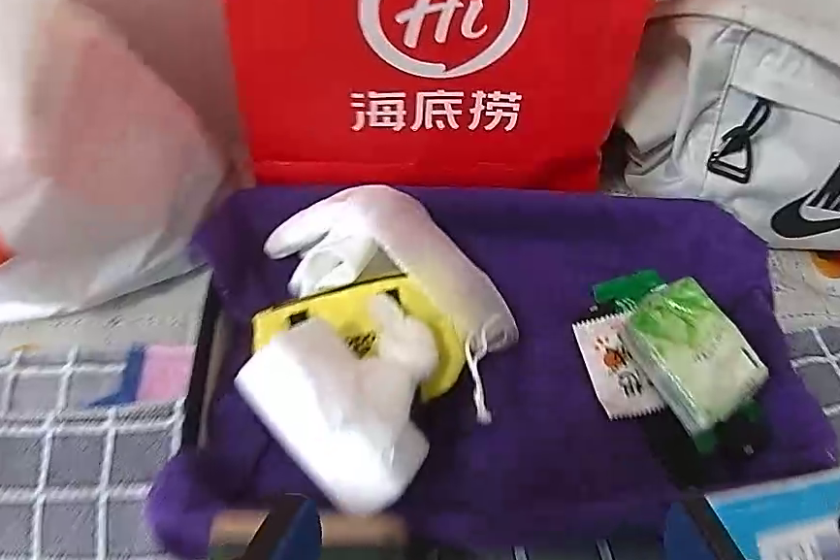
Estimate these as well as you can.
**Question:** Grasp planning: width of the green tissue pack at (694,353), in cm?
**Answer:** roughly 8.1 cm

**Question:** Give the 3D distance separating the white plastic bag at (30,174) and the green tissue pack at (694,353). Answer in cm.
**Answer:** roughly 34.0 cm

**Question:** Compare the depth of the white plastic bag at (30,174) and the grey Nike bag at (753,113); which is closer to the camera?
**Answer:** the white plastic bag

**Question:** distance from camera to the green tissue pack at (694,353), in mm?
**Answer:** roughly 307 mm

